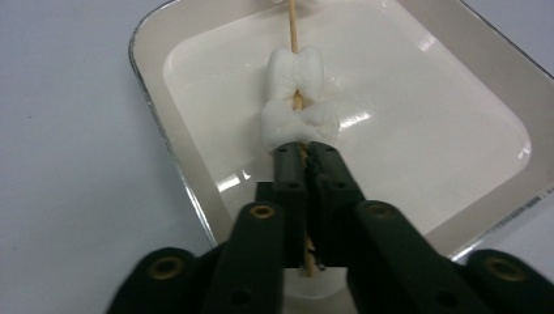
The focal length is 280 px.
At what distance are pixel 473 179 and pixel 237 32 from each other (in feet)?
0.429

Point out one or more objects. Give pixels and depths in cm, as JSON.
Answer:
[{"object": "thin wooden skewer", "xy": [293, 26], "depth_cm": 14.5}, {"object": "square white tray", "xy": [157, 111], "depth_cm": 11.5}]

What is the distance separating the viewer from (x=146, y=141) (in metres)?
0.124

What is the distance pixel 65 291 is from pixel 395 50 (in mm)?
175

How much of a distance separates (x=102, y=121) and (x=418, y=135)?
0.465 ft

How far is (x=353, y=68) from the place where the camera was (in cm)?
14.0

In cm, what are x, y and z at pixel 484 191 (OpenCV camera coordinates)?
(8.5, 1.4, 11.5)

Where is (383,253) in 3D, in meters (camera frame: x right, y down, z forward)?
(0.020, 0.018, 0.053)

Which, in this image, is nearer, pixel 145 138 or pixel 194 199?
pixel 194 199

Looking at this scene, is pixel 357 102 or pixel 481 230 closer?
pixel 481 230

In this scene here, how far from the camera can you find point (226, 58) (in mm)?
141

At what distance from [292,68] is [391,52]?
0.064m

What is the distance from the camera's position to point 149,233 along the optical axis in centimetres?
10.8

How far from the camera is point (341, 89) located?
13.4cm

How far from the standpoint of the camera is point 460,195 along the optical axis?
114mm

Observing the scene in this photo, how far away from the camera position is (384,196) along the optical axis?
0.113 metres

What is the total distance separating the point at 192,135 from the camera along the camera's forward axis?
0.123 m

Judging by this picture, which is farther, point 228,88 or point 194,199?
point 228,88
